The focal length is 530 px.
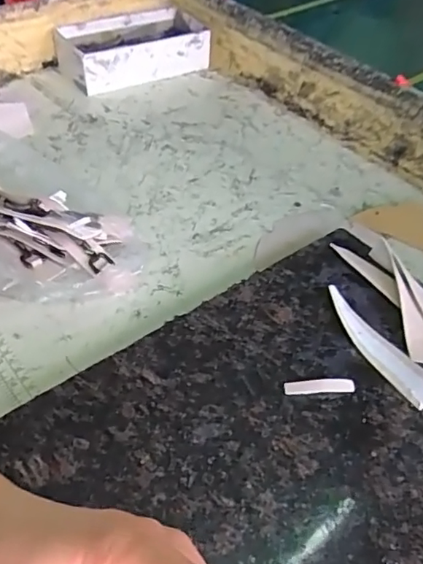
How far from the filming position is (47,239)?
0.46 m

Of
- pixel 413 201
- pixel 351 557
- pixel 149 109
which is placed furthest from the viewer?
pixel 149 109

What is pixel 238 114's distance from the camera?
0.69m

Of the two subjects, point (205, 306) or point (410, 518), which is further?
point (205, 306)

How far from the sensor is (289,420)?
349mm

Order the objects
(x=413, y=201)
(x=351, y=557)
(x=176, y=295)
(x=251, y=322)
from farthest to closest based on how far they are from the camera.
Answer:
(x=413, y=201) > (x=176, y=295) > (x=251, y=322) > (x=351, y=557)

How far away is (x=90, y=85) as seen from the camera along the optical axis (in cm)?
69.7

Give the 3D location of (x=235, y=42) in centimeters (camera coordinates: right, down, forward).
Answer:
(3.3, -33.2, 75.3)

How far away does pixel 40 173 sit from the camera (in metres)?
0.51

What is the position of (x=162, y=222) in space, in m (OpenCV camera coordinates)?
(-0.048, -0.058, 0.526)

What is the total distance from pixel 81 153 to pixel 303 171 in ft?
0.82

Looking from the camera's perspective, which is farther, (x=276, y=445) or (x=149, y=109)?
(x=149, y=109)

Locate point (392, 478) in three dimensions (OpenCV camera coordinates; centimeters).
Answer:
(11.3, 12.3, 32.1)

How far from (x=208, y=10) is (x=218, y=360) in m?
0.58

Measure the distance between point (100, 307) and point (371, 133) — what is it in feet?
1.30

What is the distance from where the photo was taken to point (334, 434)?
342mm

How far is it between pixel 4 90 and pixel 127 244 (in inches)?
13.80

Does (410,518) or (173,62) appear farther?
(173,62)

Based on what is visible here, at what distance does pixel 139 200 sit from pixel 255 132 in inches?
7.75

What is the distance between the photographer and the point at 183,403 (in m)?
0.36

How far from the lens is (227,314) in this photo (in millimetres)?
412

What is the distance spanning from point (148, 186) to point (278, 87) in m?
0.27

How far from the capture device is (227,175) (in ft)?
1.93
